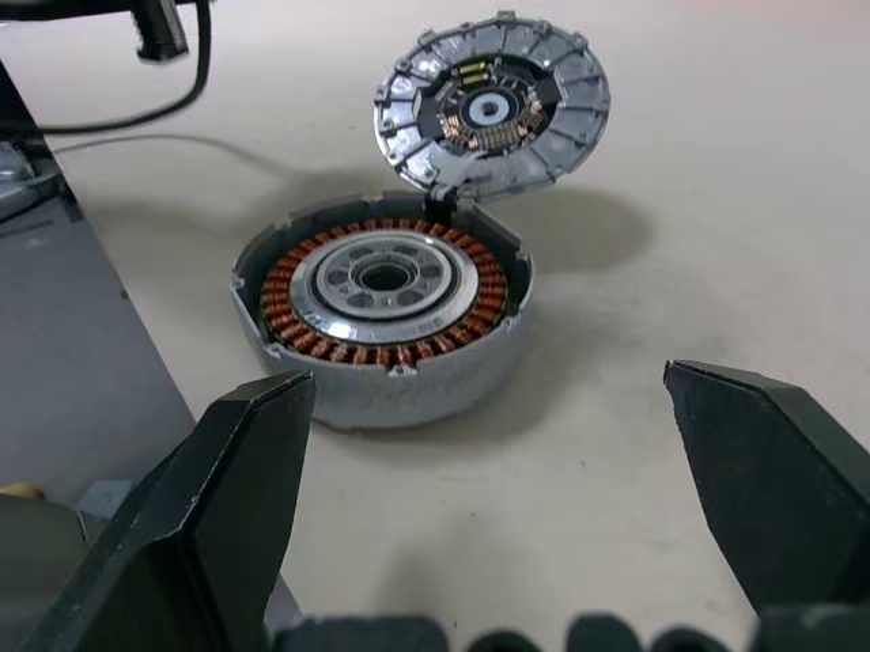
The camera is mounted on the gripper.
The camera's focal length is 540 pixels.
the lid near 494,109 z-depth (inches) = 8.4
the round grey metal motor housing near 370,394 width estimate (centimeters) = 8.4
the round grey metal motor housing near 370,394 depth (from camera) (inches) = 5.4
